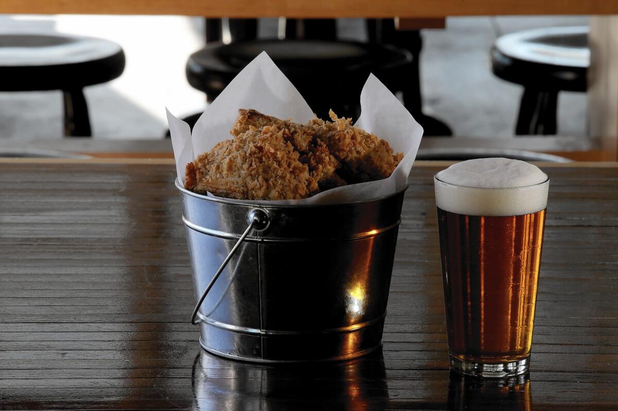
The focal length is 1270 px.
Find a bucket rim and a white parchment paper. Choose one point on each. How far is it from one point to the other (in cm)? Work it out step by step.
Bucket rim: at (281, 205), depth ≈ 89.3 cm
White parchment paper: at (294, 107), depth ≈ 104.3 cm
Gap across the image ≈ 8.0 cm
Depth gap = 104.3 − 89.3 = 15.0 cm
Straight-line distance = √(gap across the image² + depth gap²) = √(8.0² + 15.0²) = 17.0 cm
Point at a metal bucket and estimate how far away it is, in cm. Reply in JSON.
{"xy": [291, 277], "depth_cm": 91.2}
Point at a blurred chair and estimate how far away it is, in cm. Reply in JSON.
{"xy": [302, 64], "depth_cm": 216.2}
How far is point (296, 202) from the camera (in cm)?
90.0
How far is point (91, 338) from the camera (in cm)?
101.4
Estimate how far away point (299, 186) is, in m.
0.91
